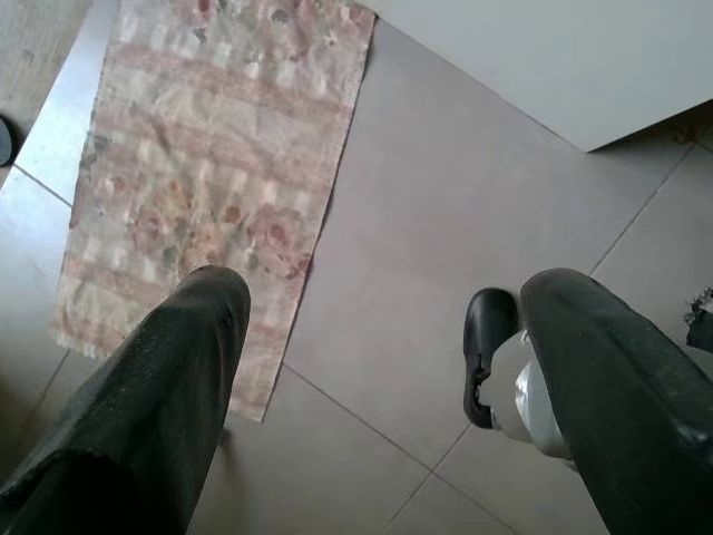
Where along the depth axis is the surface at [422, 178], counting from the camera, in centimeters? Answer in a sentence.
From the lens, the surface at [422, 178] is about 62.6 centimeters away.
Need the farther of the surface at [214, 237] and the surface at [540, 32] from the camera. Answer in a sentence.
Out of the surface at [214, 237] and the surface at [540, 32], the one further from the camera is the surface at [214, 237].
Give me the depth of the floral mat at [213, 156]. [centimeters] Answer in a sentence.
Seen from the camera, the floral mat at [213, 156] lies at a depth of 65.5 centimeters.
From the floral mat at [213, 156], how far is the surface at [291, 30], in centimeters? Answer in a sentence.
The surface at [291, 30] lies at a distance from the floral mat at [213, 156] of about 20.6 centimeters.
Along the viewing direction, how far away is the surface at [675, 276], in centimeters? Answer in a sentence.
Along the camera's viewing axis, the surface at [675, 276] is 60.2 centimeters out.
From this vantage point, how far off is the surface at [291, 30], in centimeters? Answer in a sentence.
The surface at [291, 30] sits 62.2 centimeters from the camera.
